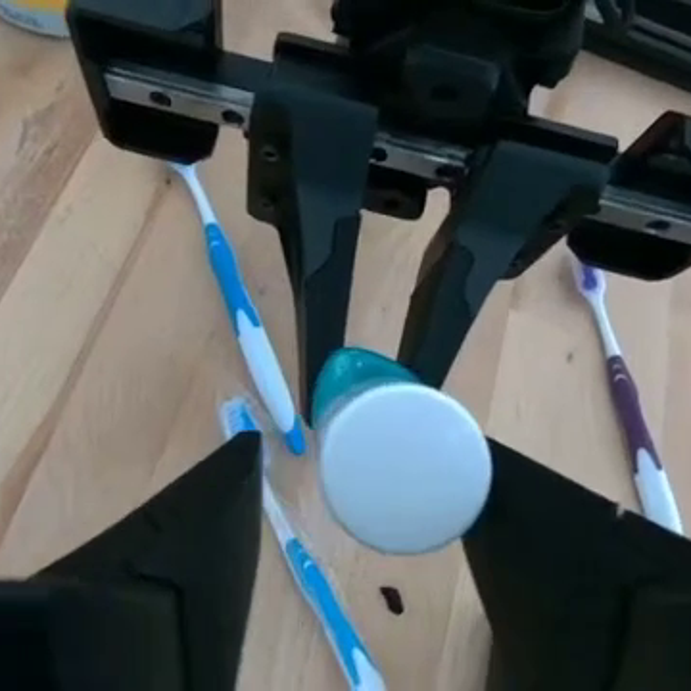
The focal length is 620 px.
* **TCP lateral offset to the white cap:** Right 3mm.
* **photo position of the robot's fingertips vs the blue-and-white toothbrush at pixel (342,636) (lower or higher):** Higher.
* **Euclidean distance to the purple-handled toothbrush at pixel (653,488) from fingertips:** 252mm.
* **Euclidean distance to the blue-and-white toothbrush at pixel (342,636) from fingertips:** 169mm.
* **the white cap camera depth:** 79mm.
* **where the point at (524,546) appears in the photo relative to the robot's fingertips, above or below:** Below.
